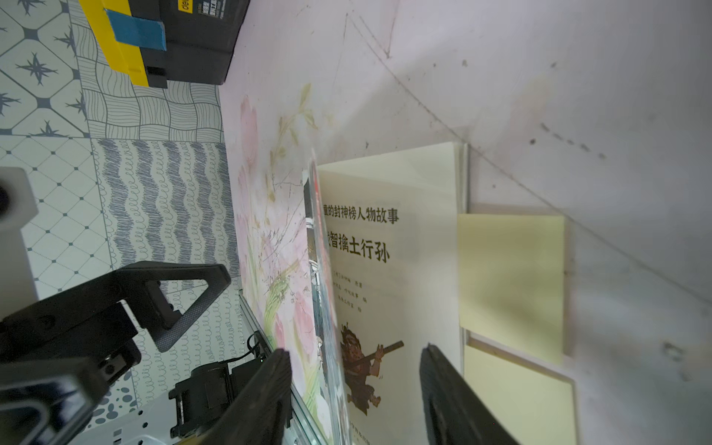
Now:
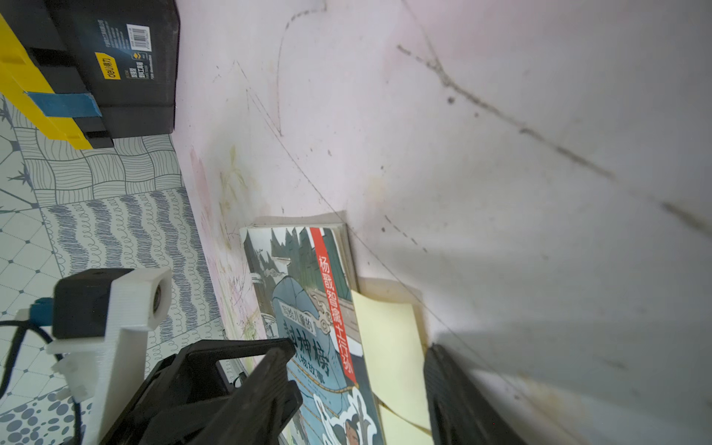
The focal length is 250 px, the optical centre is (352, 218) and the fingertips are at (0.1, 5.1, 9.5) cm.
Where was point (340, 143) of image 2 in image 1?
[487, 48]
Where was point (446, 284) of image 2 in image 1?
[628, 194]
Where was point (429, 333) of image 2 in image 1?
[576, 257]
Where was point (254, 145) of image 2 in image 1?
[343, 76]
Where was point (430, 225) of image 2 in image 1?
[620, 123]
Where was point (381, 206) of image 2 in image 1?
[538, 113]
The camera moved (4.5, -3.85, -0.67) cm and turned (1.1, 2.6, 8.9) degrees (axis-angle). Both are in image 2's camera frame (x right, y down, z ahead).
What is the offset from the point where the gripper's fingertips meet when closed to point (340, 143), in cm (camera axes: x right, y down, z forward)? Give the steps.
In image 1: (487, 48)
Lens distortion: small
With the camera's turn undone = (487, 48) rotated by (-1.1, -2.6, -8.9) degrees = (445, 41)
Shift in x = 445 - 340 = 105 px
Pixels from centre = 445 - 352 = 93 px
Depth = (focal length * move right - pixels from centre * move ahead) / shift = (250 * 4.5 - 93 * (-0.67)) / 105 = (1125 - (-62.31)) / 105 = 1187.31 / 105 = 11.3 cm
Right of the camera: about -0.5 cm
Down from the camera: about -3.1 cm
Offset = (right, down, depth) - fingertips = (-0.5, -3.1, 11.3) - (0.1, 5.1, 9.5) = (-0.6, -8.2, 1.8) cm
Between the fingers? no
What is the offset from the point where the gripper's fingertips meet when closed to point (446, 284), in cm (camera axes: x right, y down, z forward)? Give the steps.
In image 1: (628, 194)
Lens distortion: small
With the camera's turn undone = (628, 194) rotated by (-1.1, -2.6, -8.9) degrees = (597, 160)
Shift in x = 597 - 446 = 151 px
Pixels from centre = 597 - 352 = 245 px
Depth = (focal length * move right - pixels from centre * move ahead) / shift = (250 * 4.5 - 245 * (-0.67)) / 151 = (1125 - (-164.15)) / 151 = 1289.15 / 151 = 8.5 cm
Right of the camera = (x - centre x) * depth / focal length = (446 - 352) * 8.5 / 250 = 3.2 cm
Down from the camera = (y - centre y) * depth / focal length = (284 - 218) * 8.5 / 250 = 2.2 cm
Offset = (right, down, depth) - fingertips = (3.2, 2.2, 8.5) - (0.1, 5.1, 9.5) = (3.1, -2.9, -1.0) cm
Between the fingers? no
